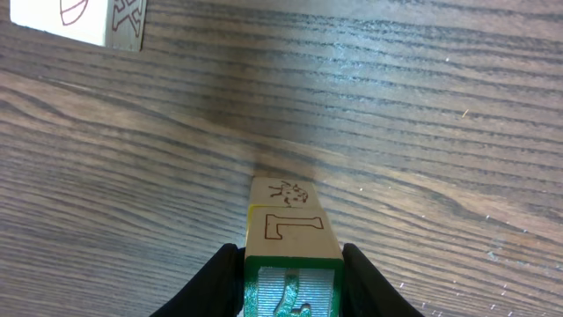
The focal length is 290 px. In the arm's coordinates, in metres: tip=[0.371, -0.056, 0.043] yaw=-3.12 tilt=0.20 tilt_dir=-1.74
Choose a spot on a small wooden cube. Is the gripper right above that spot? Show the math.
Small wooden cube: at (290, 233)
Spot straight below the gripper: (280, 260)
Error right in the image ≈ 0.004 m
Error up in the image ≈ 0.009 m
Image right, in the arm's axes = (cos(yaw), sin(yaw)) = (cos(-3.12), sin(-3.12)) = (-1.000, -0.022)
Image up, in the arm's axes = (-sin(yaw), cos(yaw)) = (0.022, -1.000)
Move = error right · image right + error up · image up = 0.004 · (-1.000, -0.022) + 0.009 · (0.022, -1.000) = (-0.004, -0.009) m
Goal = tip + move = (0.371, -0.056) + (-0.004, -0.009) = (0.367, -0.065) m
Distance to move = √((-0.004)² + (-0.009)²) = 0.010 m
Lined up (within 0.02 m)? 0.010 < 0.02, so yes
